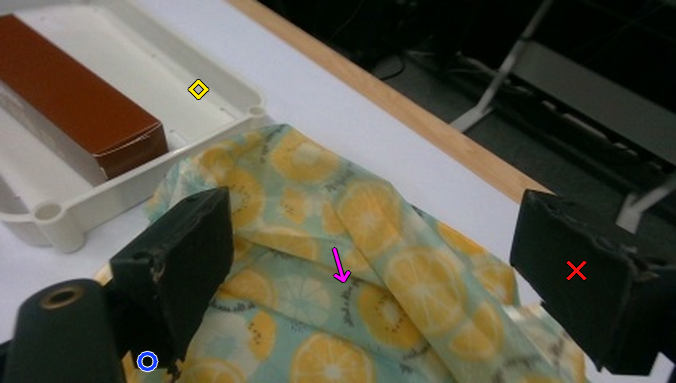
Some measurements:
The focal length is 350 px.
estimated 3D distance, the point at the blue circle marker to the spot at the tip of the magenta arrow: 18.8 cm.
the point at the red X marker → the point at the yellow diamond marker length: 36.5 cm.
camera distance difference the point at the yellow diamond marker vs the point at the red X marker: 28.5 cm.
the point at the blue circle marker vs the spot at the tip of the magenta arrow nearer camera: The point at the blue circle marker.
